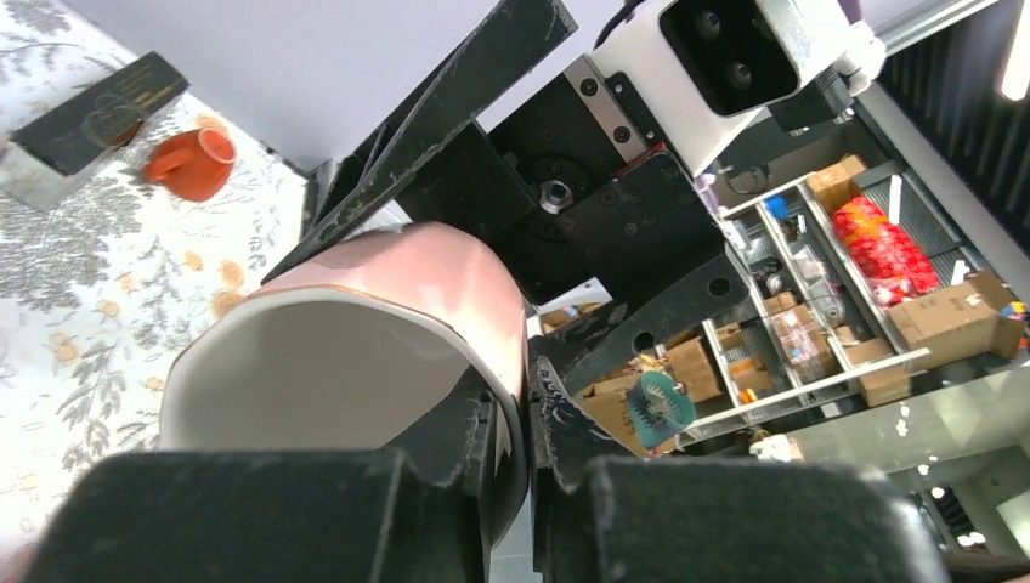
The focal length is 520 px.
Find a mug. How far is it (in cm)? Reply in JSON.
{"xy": [191, 164], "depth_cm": 48.7}
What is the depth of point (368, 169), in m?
0.171
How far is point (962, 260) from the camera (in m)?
3.215
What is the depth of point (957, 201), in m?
3.259
